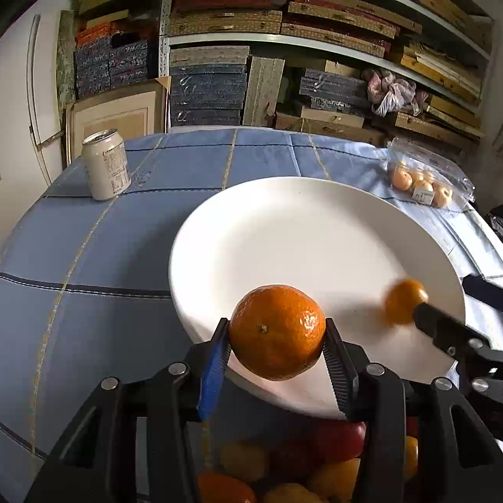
Would cropping away the right half of this picture keep the part of the white plate near 330,240 in view?
Answer: No
Tapping the white plate near 330,240 on its left edge sends it which way, toward the centre or away from the centre of the image?
Answer: Away from the centre
